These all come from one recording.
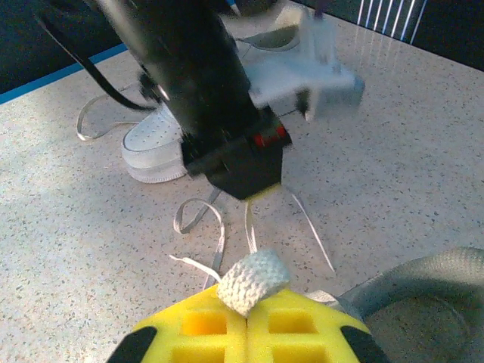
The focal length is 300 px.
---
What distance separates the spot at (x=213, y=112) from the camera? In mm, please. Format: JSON {"answer_mm": 180}
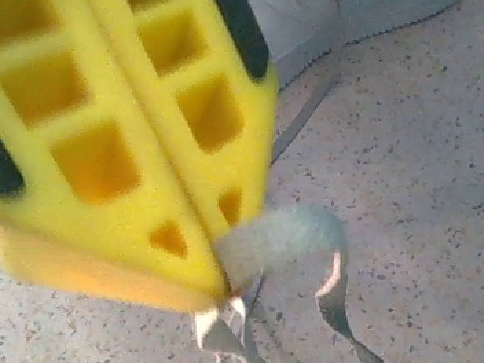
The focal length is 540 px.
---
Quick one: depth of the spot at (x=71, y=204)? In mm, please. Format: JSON {"answer_mm": 74}
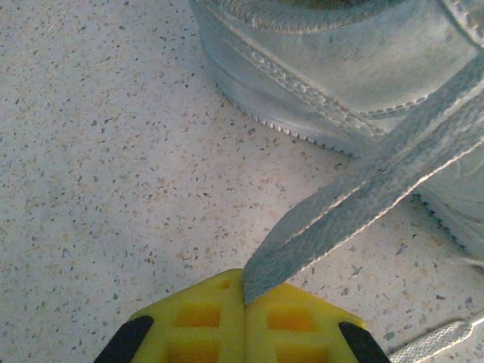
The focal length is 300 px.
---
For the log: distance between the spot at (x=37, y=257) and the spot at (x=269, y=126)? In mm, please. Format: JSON {"answer_mm": 163}
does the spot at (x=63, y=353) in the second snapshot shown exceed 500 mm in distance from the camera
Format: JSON {"answer": false}
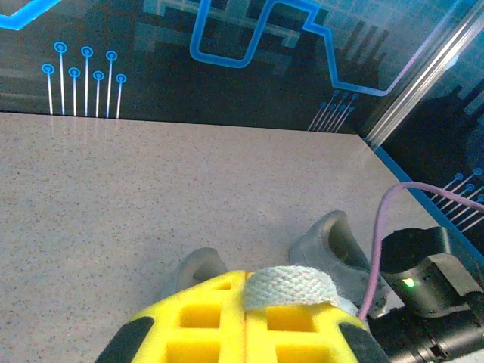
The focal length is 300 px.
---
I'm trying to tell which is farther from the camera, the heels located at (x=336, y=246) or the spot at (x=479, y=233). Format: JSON {"answer": "spot at (x=479, y=233)"}
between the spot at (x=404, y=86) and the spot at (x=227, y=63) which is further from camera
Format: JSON {"answer": "spot at (x=404, y=86)"}
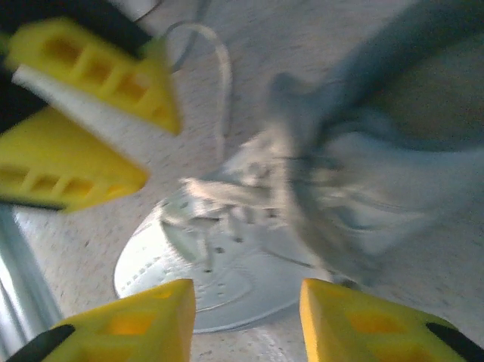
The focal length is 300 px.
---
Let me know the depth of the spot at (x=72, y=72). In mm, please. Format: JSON {"answer_mm": 98}
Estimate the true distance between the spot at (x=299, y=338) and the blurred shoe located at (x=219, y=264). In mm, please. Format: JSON {"answer_mm": 86}
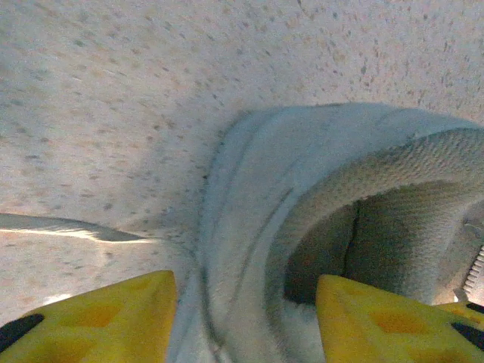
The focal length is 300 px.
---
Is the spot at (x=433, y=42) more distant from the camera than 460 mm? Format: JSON {"answer": false}
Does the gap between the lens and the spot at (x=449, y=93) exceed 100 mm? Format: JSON {"answer": true}
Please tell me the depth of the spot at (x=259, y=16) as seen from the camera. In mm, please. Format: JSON {"answer_mm": 166}
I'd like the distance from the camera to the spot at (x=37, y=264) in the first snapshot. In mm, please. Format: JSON {"answer_mm": 315}
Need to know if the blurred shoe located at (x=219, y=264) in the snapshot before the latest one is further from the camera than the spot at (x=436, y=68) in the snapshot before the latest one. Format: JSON {"answer": false}
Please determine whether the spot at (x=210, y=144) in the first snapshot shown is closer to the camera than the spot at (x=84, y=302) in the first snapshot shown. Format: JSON {"answer": true}
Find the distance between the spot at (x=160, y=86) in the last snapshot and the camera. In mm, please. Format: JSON {"answer_mm": 155}
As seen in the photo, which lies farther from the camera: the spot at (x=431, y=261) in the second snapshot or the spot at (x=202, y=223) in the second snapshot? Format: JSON {"answer": "spot at (x=431, y=261) in the second snapshot"}
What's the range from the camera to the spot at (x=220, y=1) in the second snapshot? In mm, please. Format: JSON {"answer_mm": 88}
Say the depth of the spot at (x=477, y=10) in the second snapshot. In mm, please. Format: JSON {"answer_mm": 380}
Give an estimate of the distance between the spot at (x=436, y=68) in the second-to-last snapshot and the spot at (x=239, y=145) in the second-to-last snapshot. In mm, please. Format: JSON {"answer_mm": 135}
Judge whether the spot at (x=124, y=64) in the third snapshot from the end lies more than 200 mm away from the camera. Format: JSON {"answer": true}
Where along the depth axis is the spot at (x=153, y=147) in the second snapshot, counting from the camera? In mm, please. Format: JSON {"answer_mm": 80}
